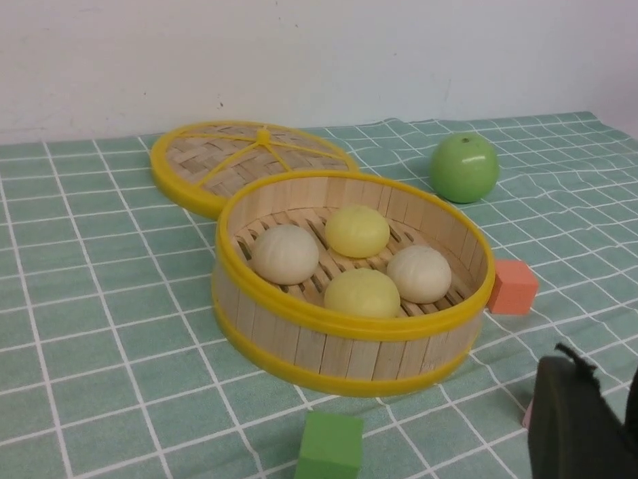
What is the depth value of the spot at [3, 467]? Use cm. 34.2 centimetres, roughly.
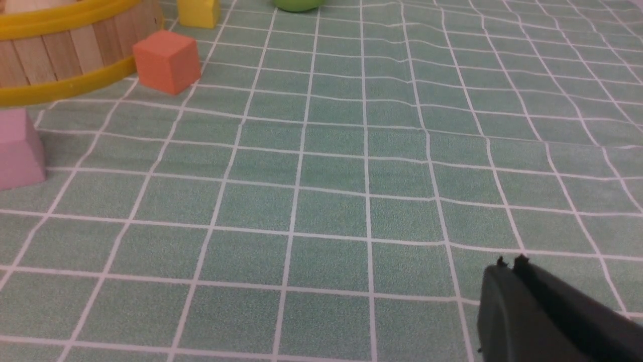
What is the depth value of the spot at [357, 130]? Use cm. 35.5 centimetres, roughly.
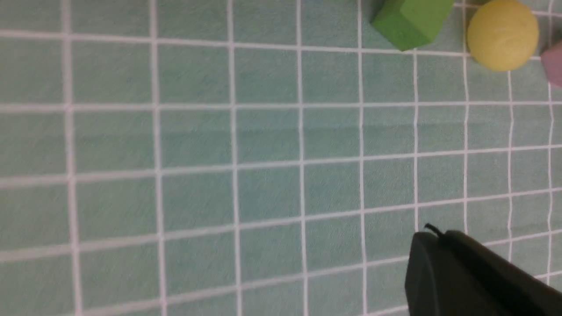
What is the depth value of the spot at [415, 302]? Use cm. 10.5 centimetres, roughly.
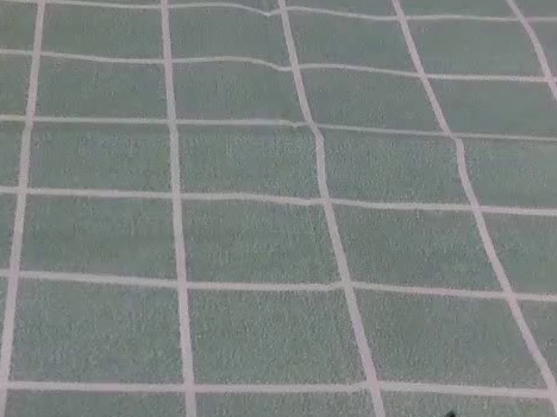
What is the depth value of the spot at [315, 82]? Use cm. 38.9 centimetres, roughly.
